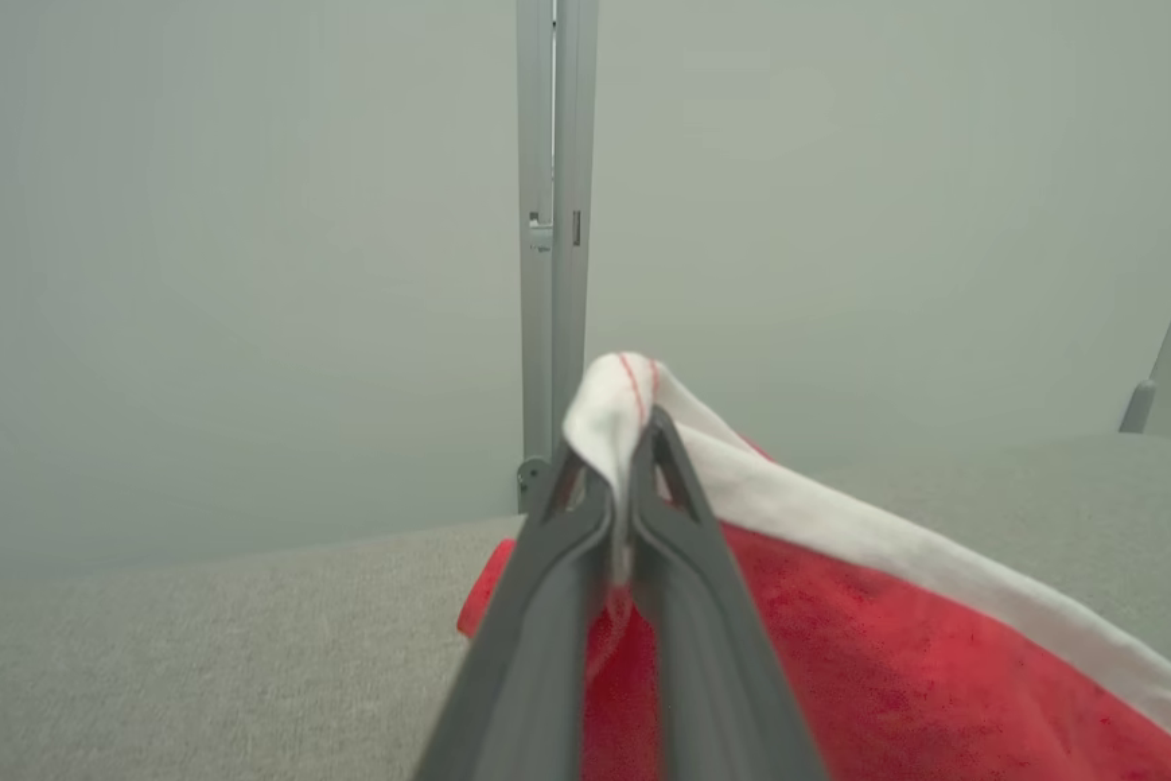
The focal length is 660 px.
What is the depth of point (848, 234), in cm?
74.9
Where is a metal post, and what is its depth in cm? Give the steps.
Position in the image: (539, 197)
Edge pixels: (520, 218), (594, 218)
Size in pixels = 594 - 520 = 74 px
Actual size ≈ 7.3 cm
Distance = focal length * actual size / size in pixels = 660 * 7.3 / 74 = 65.1 cm
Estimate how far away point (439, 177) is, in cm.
58.0
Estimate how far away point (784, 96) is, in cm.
66.4
